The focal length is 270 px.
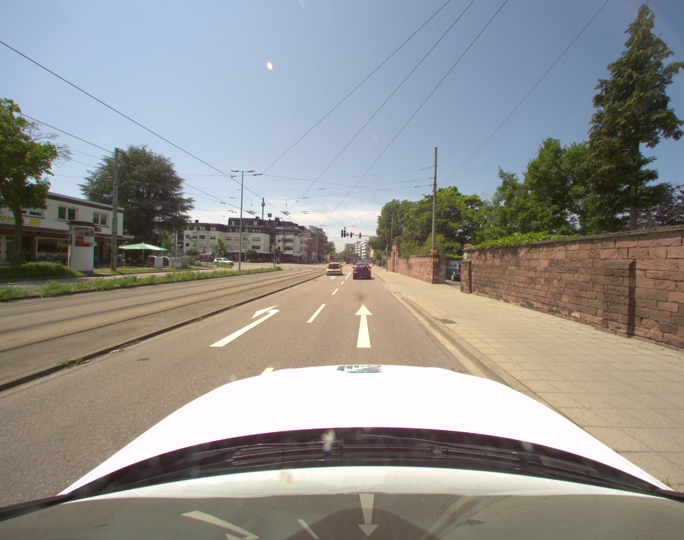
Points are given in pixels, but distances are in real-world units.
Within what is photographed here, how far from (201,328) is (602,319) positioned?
28.4ft

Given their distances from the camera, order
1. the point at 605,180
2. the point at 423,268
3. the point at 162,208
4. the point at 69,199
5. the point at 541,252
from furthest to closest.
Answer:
the point at 162,208, the point at 69,199, the point at 423,268, the point at 605,180, the point at 541,252

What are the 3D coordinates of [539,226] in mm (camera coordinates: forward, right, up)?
(30866, 23348, 5097)

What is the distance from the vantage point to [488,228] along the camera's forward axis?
36172 millimetres

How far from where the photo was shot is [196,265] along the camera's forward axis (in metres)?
45.5

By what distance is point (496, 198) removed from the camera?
1465 inches

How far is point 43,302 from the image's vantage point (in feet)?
31.1

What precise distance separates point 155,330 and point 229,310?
9.73 ft

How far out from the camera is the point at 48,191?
17.6 meters

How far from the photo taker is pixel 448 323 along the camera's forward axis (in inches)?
240

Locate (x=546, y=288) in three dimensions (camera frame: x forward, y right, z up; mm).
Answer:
(7168, 5584, -490)

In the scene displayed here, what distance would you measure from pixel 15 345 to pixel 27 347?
0.25m

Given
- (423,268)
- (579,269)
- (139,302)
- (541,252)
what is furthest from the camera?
(423,268)

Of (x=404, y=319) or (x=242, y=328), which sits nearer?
(x=242, y=328)

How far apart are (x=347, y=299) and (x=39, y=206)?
22102 mm

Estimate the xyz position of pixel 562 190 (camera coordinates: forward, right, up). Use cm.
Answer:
(2820, 2401, 850)

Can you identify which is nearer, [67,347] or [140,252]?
[67,347]

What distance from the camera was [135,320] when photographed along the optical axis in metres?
7.18

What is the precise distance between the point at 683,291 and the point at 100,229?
41891 mm

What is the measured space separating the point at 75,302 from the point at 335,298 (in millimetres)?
8773

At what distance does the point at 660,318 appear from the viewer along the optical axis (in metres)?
4.32

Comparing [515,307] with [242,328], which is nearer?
[242,328]

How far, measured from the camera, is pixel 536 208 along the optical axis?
2981cm
